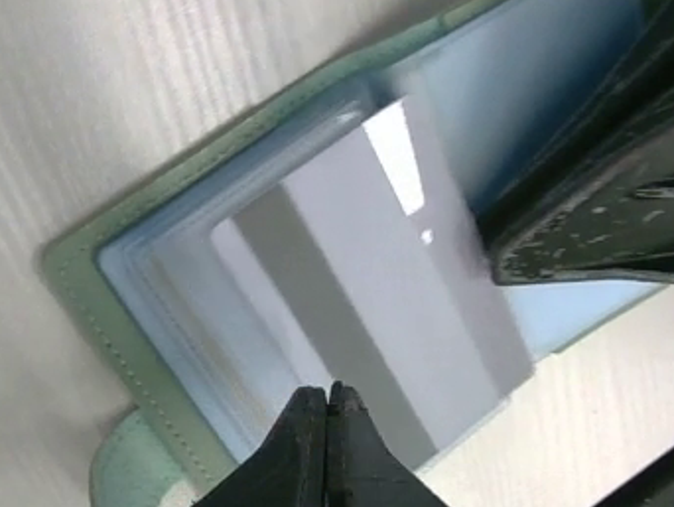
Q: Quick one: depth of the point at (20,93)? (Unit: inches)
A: about 5.6 inches
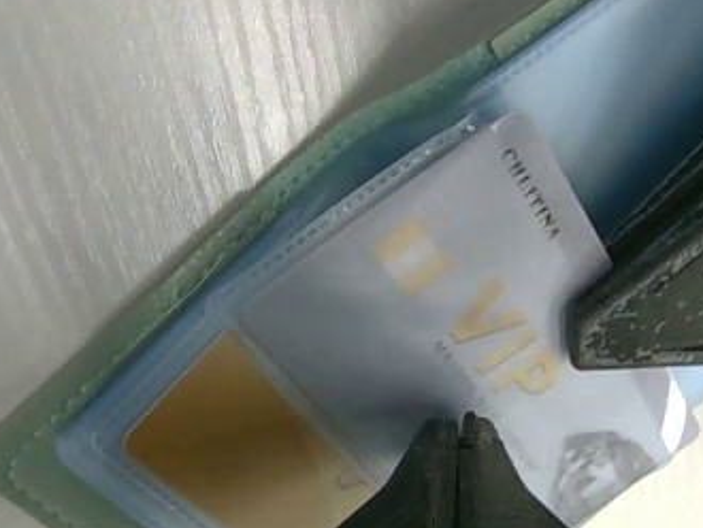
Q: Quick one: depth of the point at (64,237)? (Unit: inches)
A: about 4.9 inches
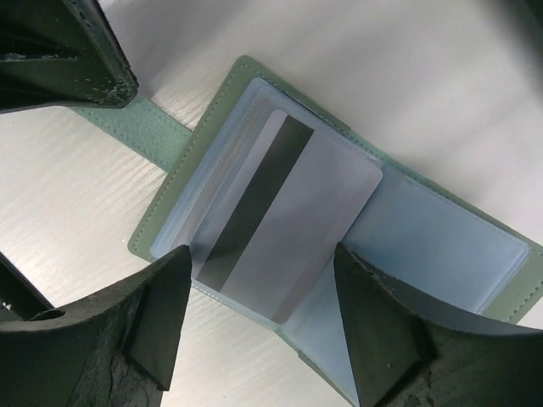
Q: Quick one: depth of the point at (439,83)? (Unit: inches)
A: about 5.9 inches
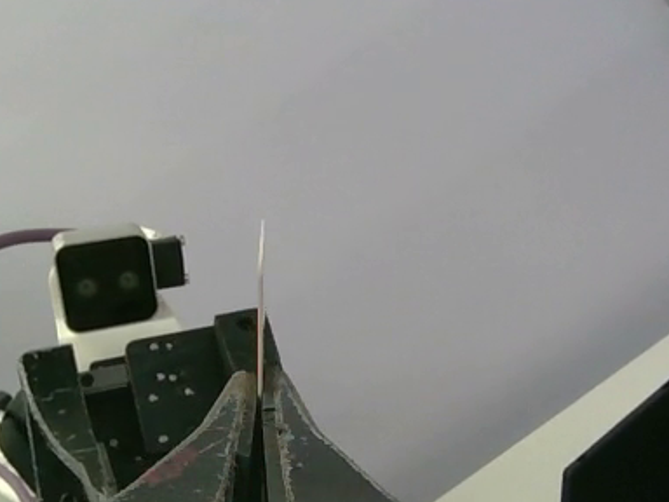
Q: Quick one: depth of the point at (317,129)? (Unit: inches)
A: about 30.5 inches
